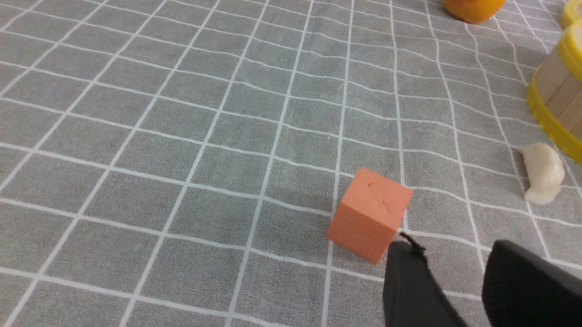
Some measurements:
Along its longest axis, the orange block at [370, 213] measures five centimetres.
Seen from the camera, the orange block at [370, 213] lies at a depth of twenty-three centimetres.
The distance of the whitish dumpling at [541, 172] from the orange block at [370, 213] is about seventeen centimetres.
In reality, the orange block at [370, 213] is three centimetres wide.
